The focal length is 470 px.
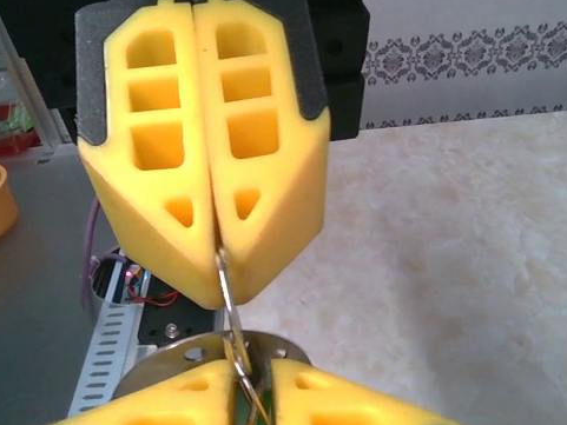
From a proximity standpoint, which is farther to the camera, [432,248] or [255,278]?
[432,248]

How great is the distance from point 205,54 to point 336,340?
363 mm

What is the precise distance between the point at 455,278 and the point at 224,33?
1.385 ft

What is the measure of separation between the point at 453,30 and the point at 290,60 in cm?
66.1

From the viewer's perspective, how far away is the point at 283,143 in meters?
0.090

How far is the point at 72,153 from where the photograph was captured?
2.288ft

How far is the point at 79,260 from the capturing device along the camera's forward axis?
520 mm

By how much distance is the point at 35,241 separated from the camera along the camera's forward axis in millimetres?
549

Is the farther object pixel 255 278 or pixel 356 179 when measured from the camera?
pixel 356 179

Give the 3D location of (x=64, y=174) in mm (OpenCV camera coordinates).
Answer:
(-321, -55, 656)

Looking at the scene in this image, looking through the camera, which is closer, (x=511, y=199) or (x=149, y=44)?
(x=149, y=44)

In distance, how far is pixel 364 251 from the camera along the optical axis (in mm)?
503

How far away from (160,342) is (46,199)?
31.2 cm

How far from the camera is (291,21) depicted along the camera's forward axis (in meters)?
0.102

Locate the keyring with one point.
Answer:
[231, 317]

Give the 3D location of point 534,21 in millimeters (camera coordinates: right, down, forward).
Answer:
(353, -270, 670)

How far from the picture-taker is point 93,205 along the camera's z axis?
560 millimetres

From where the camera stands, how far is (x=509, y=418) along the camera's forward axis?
363 mm
